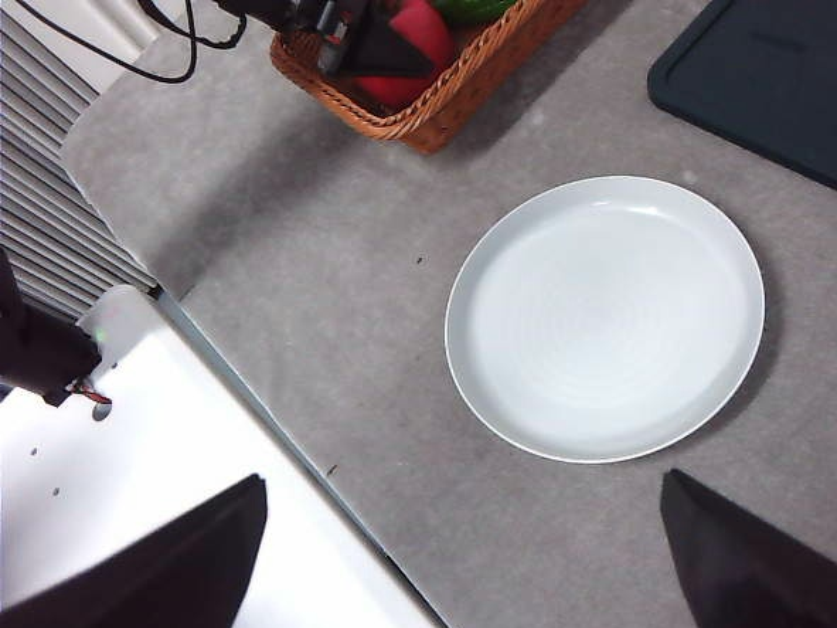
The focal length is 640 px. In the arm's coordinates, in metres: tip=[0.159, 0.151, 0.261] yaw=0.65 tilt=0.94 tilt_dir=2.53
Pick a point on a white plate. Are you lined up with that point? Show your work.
White plate: pixel (605, 311)
Where the gripper would land if lowered vertically: (647, 616)
Gap right in the picture ~ -0.001 m
Gap up in the picture ~ 0.170 m
Picture right, in the arm's axes = (cos(yaw), sin(yaw)) = (cos(0.65), sin(0.65)) = (0.796, 0.605)
Picture up, in the arm's axes = (-sin(yaw), cos(yaw)) = (-0.605, 0.796)
Move = gap right * picture right + gap up * picture up = -0.001 * (0.796, 0.605) + 0.170 * (-0.605, 0.796) = (-0.104, 0.135) m
Target = tip + move = (0.159, 0.151) + (-0.104, 0.135) = (0.055, 0.286) m
Length of the move = sqrt((-0.104)**2 + 0.135**2) = 0.170 m
Lined up (within 0.02 m)? 0.170 >= 0.02, so no
